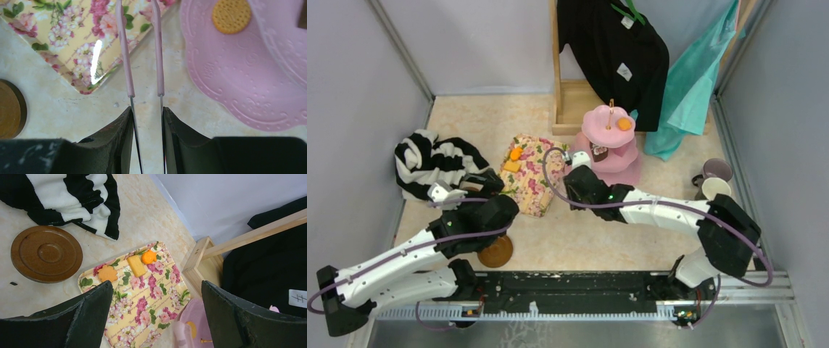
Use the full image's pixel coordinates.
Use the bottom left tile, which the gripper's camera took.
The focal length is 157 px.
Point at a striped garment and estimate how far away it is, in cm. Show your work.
Position in the image: (72, 199)
Endpoints: (12, 207), (119, 207)
Apparent span = 119 − 12 = 107 px
True span ≈ 22.3 cm
Depth = focal length × true span / apparent span = 157 × 22.3 / 107 = 32.7 cm
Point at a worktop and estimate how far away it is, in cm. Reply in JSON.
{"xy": [152, 214], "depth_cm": 54.5}
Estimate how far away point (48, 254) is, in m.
0.284
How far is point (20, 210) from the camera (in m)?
0.281
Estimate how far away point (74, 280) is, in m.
0.304
